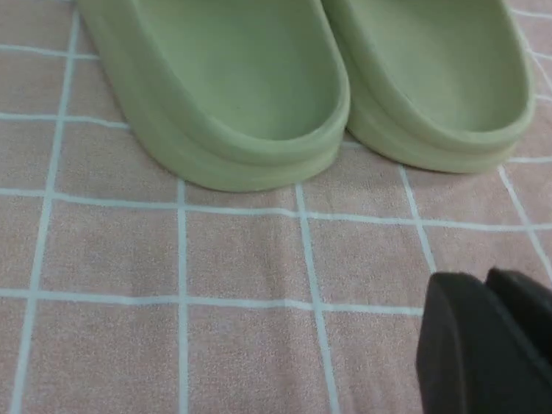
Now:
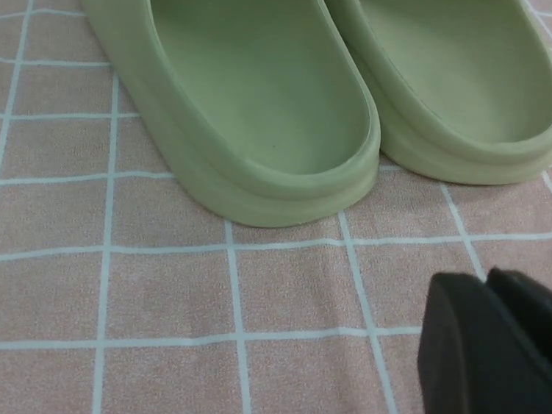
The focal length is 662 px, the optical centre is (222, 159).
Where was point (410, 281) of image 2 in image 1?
[360, 259]
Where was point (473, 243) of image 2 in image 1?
[425, 227]
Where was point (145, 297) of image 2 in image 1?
[86, 249]
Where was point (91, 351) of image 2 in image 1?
[22, 301]
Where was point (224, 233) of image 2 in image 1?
[176, 192]
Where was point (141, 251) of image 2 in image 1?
[86, 201]
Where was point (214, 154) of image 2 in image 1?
[176, 107]
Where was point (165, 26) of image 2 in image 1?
out of view
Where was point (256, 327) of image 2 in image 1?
[200, 291]
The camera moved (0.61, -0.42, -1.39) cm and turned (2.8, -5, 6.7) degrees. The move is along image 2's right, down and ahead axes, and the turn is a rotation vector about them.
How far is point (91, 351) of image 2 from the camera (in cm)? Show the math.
Same point in image 1: (22, 301)
Lens distortion: small
Corrected for the turn = (22, 301) rotated by (-2.8, 5, -6.7) degrees = (101, 351)
Shift in x = 101 - 91 = 10 px
Pixels from centre = 101 - 222 = -121 px
Depth = (focal length × move right - pixels from centre × move ahead) / shift = (662 × 0.61 - (-121) × (-1.39)) / 10 = (403.82 - 168.19) / 10 = 235.63 / 10 = 23.6 cm
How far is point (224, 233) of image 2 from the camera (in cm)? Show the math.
Same point in image 1: (176, 192)
Lens distortion: small
Corrected for the turn = (176, 192) rotated by (-2.8, 5, -6.7) degrees = (240, 226)
Shift in x = 240 - 224 = 16 px
Pixels from centre = 240 - 222 = 18 px
Depth = (focal length × move right - pixels from centre × move ahead) / shift = (662 × 0.61 - 18 × (-1.39)) / 16 = (403.82 - (-25.02)) / 16 = 428.84 / 16 = 26.8 cm
